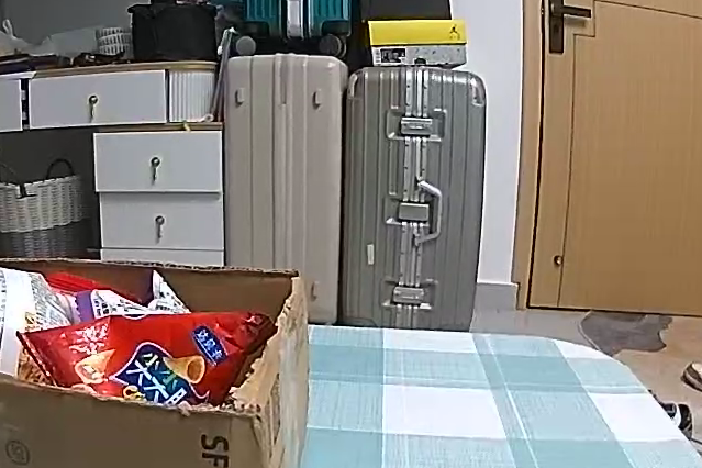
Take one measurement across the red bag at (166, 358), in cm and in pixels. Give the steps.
Real span ≈ 9.1 cm
Opposite edges: (26, 362), (258, 356)
Apparent span = √((258 − 26)² + (362 − 356)²) = 232 px
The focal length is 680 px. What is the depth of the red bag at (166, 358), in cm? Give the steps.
Depth = focal length × real span ÷ apparent span = 680 × 9.1 ÷ 232 = 26.7 cm
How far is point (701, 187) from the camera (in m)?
2.175
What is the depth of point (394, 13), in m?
1.784
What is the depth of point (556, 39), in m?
2.109
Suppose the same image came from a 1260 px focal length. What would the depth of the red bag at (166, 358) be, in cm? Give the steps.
Depth = focal length × real span ÷ apparent span = 1260 × 9.1 ÷ 232 = 49.4 cm
